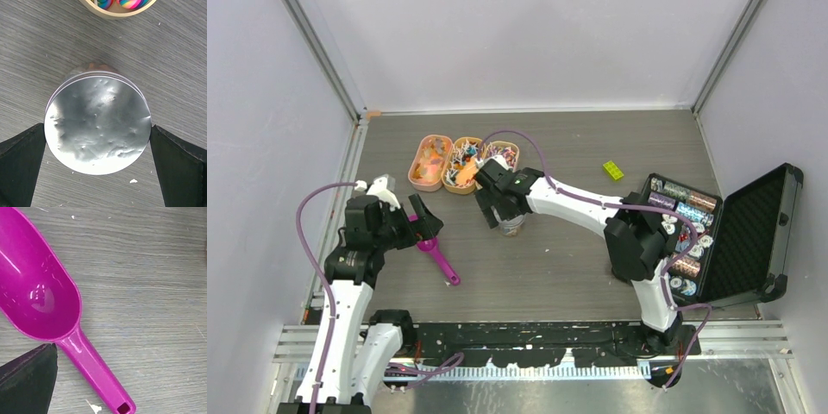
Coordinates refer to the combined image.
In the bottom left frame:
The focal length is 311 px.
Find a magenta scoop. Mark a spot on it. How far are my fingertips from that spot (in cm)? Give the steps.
Where the fingertips would meet: pixel (143, 350), depth ~ 14.9 cm
Magenta scoop: pixel (17, 268), depth ~ 24.2 cm
Ahead = object depth - fingertip depth = 24.2 - 14.9 = 9.3 cm
Right of the fingertips ~ -10.1 cm
Down from the fingertips ~ -5.3 cm
Straight-line distance = sqrt(ahead**2 + right**2 + down**2) = sqrt(9.3**2 + (-10.1)**2 + (-5.3)**2) = 14.7 cm
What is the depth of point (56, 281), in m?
0.258
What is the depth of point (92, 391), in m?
0.307
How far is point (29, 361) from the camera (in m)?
0.115
